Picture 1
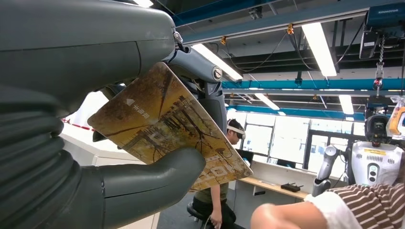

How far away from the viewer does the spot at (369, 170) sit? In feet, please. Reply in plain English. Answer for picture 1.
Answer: The camera sees the spot at (369, 170) at a depth of 4.5 feet.
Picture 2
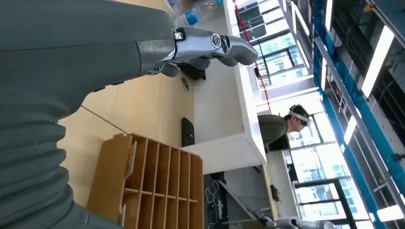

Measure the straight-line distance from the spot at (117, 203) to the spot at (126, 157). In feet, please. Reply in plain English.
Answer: The distance separating the spot at (117, 203) and the spot at (126, 157) is roughly 0.2 feet.
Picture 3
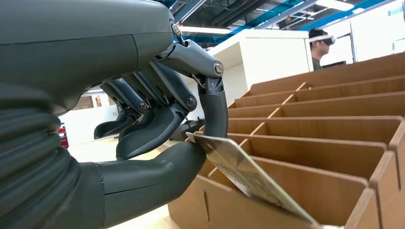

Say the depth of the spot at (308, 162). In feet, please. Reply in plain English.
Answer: Looking through the camera, the spot at (308, 162) is about 0.5 feet away.
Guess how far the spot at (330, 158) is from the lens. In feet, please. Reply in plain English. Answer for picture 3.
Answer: The photo places the spot at (330, 158) at a depth of 0.4 feet.
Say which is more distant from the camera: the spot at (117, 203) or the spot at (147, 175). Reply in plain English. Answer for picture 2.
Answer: Between the spot at (117, 203) and the spot at (147, 175), the one lying at greater depth is the spot at (147, 175).
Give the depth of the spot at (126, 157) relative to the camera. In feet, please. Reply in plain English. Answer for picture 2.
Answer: The spot at (126, 157) lies at roughly 1.1 feet from the camera.
